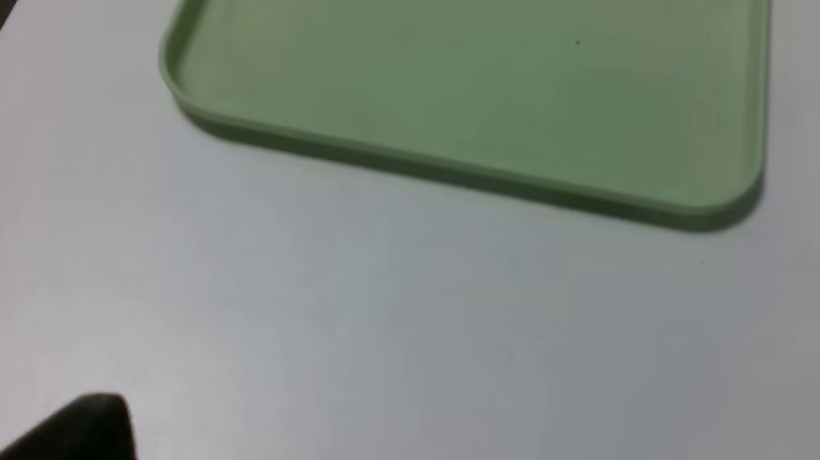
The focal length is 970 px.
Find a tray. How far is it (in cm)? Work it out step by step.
Location: (521, 8)
Edges: (180, 7), (767, 25)
Span in the image = sqrt((767 - 180)**2 + (25 - 7)**2) = 587 px
Physical span ~ 27.3 cm
Depth = focal length * physical span / span in the image = 970 * 27.3 / 587 = 45.1 cm
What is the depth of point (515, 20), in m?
0.46
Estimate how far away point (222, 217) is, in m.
0.40
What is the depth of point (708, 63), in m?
0.46
